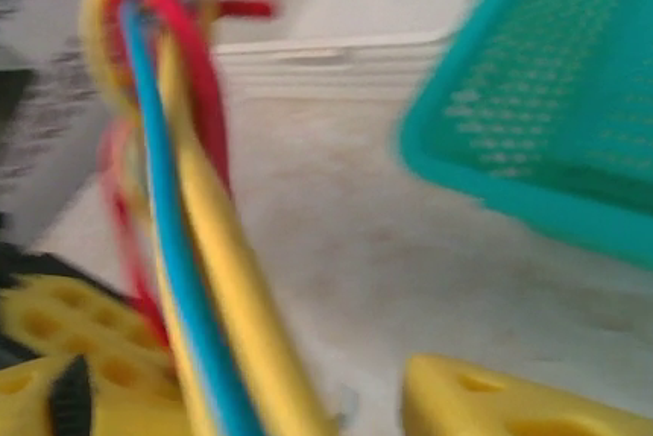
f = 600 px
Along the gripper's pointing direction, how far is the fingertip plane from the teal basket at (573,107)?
~282 mm
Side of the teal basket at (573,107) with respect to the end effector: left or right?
Right
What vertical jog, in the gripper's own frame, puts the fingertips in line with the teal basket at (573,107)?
Down 61 mm
